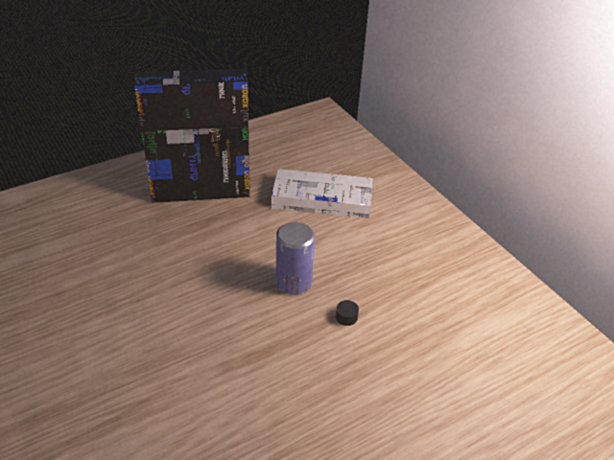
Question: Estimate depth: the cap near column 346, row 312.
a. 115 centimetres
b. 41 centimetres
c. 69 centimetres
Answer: a

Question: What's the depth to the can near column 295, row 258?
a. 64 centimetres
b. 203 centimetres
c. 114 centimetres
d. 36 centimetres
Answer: c

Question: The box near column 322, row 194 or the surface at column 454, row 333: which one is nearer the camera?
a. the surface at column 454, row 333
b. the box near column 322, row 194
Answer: a

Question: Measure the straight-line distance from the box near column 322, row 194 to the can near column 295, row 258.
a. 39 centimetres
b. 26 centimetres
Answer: b

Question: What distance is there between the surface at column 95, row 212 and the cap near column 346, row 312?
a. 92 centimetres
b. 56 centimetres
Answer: b

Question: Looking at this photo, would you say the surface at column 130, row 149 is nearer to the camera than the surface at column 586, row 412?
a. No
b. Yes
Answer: a

